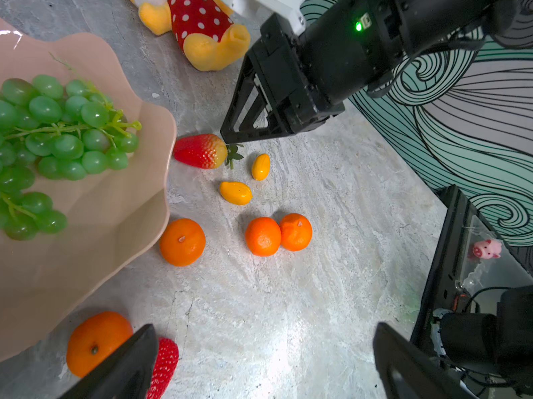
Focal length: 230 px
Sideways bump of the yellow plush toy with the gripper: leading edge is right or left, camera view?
Left
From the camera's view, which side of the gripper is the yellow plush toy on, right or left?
Left
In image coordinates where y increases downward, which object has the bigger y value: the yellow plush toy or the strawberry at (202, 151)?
The strawberry
